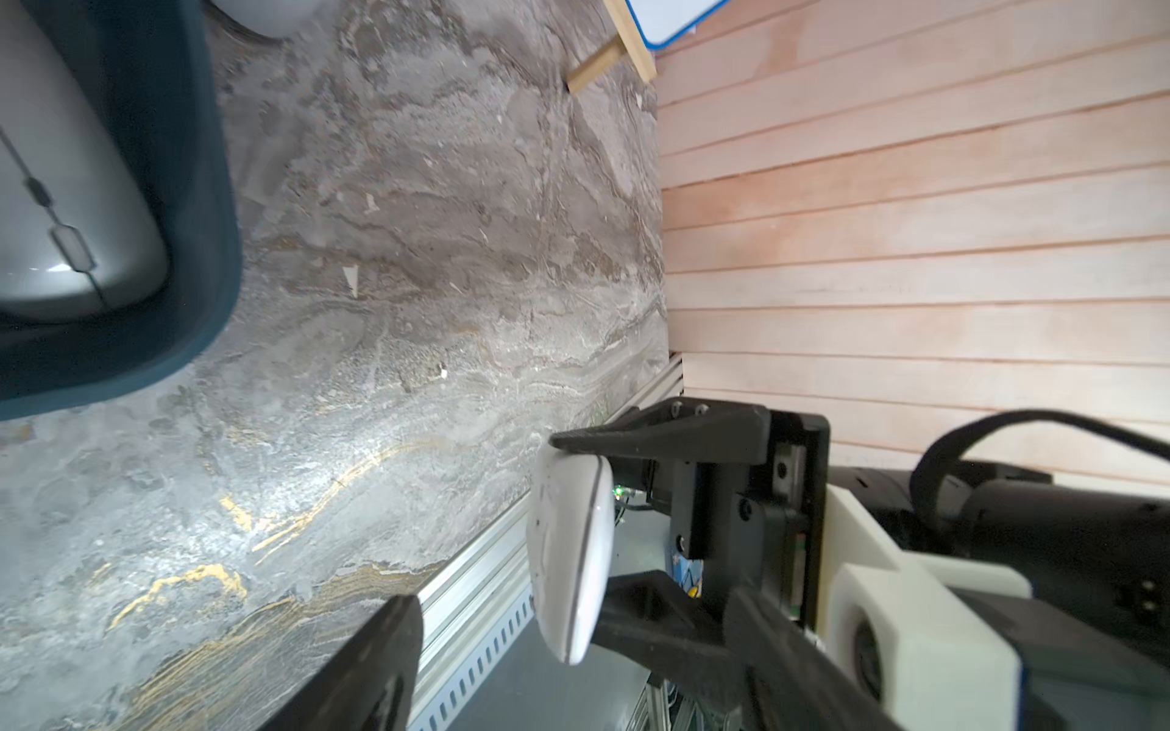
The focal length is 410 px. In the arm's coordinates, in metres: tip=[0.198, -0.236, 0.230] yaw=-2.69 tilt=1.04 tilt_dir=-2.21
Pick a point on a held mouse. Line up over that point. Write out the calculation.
Held mouse: pixel (567, 538)
Going straight down, the gripper lands at: (228, 465)
Error right in the image ≈ 0.027 m
Error up in the image ≈ -0.001 m
Image right, in the arm's axes = (cos(yaw), sin(yaw)) = (cos(-2.69), sin(-2.69)) = (-0.900, -0.436)
Image up, in the arm's axes = (-sin(yaw), cos(yaw)) = (0.436, -0.900)
Move = error right × image right + error up × image up = 0.027 × (-0.900, -0.436) + (-0.001) × (0.436, -0.900) = (-0.025, -0.011) m
New position = tip + move = (0.198, -0.236) + (-0.025, -0.011) = (0.173, -0.247) m
Distance to move = √((-0.025)² + (-0.011)²) = 0.027 m
Already lined up (within 0.02 m)? 0.027 ≥ 0.02, so no
